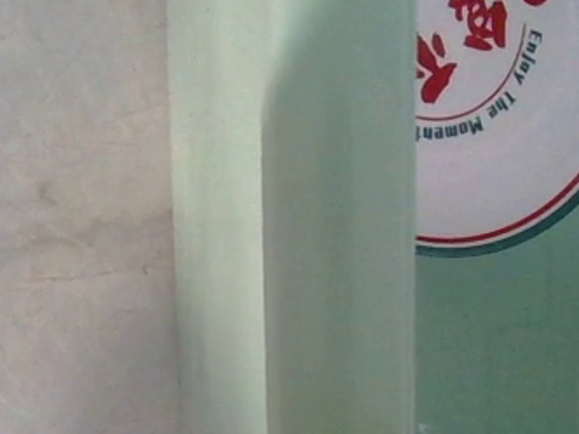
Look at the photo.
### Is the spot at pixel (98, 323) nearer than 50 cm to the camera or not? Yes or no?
Yes.

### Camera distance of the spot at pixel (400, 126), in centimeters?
Its depth is about 6.8 cm.

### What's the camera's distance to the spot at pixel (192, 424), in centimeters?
Estimated at 24.1 cm.

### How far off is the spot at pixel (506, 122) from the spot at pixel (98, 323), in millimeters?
About 167 mm apart.

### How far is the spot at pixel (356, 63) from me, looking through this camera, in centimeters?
Close to 6.7 cm.

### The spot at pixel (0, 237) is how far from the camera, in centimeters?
23.1 cm from the camera.

